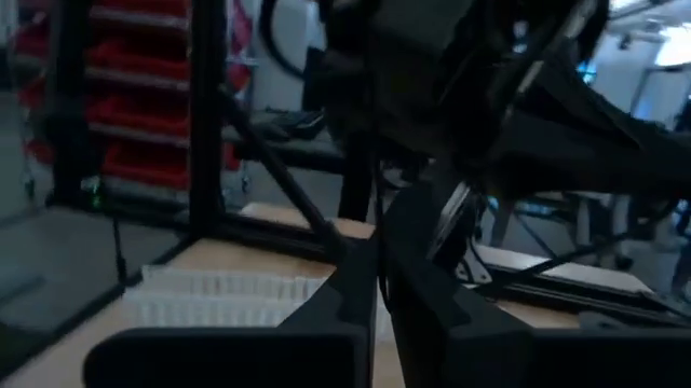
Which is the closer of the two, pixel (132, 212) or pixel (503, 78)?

pixel (503, 78)

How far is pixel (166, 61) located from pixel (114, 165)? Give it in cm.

56.3 centimetres

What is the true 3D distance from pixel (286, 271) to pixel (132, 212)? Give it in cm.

27.1 centimetres

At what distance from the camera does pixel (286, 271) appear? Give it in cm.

48.1 centimetres

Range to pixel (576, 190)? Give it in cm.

15.5 centimetres

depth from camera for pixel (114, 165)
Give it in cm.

169.3 centimetres

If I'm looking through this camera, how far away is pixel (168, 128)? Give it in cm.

173.0 centimetres

